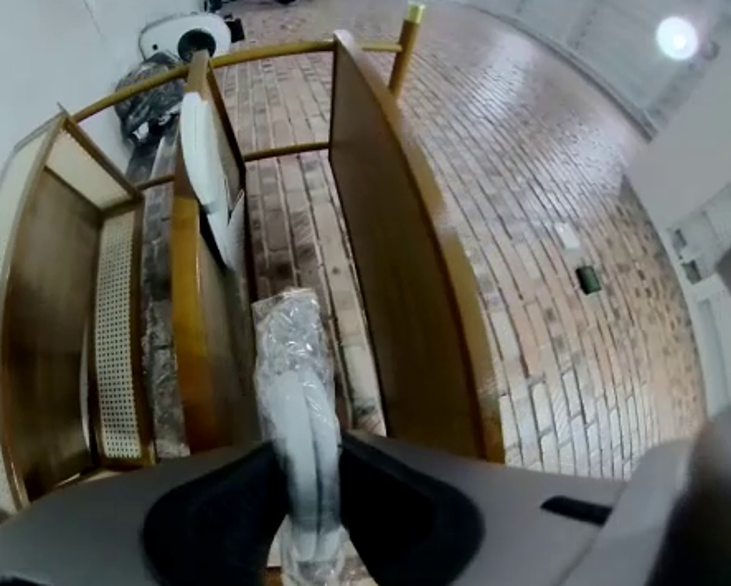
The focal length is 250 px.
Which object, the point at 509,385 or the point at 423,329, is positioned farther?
the point at 509,385

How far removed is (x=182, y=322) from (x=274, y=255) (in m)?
0.426

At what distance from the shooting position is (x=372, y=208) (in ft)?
1.135

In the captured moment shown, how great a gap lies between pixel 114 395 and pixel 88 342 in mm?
137

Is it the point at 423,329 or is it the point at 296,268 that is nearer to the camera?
the point at 423,329

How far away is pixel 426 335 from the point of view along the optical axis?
0.824 ft

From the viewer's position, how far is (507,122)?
98.6 centimetres

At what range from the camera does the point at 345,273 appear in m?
0.558

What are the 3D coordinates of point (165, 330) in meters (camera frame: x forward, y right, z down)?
(0.416, -0.420, 0.078)

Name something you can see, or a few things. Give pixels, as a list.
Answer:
- packet (299, 420)

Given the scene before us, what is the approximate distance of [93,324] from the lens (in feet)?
1.065

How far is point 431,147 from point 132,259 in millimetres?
916

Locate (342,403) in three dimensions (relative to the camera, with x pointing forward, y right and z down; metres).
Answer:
(0.456, -0.039, 0.215)

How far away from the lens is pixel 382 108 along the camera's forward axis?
0.797 feet

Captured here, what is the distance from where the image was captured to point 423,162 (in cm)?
22.7

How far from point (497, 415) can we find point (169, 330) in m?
0.571

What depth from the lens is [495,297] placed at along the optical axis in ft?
1.991
